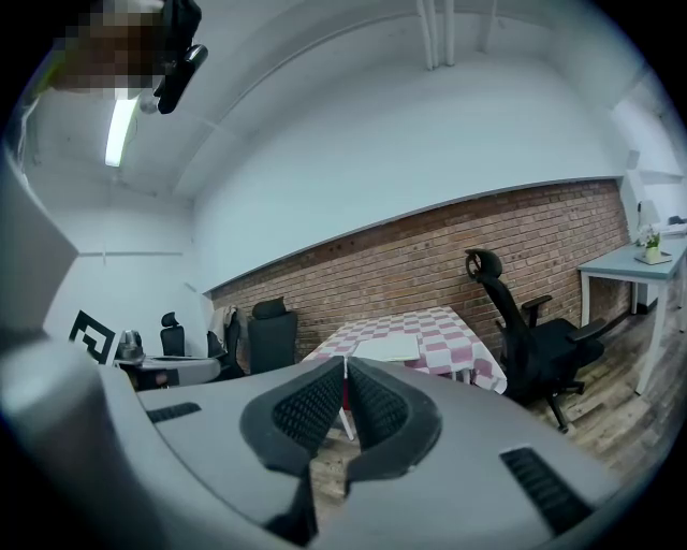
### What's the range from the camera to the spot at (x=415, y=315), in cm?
Approx. 102.5 centimetres

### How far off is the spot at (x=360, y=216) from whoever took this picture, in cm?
Approx. 109.5 centimetres

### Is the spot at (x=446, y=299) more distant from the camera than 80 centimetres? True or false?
True

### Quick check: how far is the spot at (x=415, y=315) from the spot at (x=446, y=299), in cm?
Approx. 25.1 centimetres

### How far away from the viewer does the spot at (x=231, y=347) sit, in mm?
Approx. 1389 millimetres

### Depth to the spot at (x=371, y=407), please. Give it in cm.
Approx. 7.4 centimetres

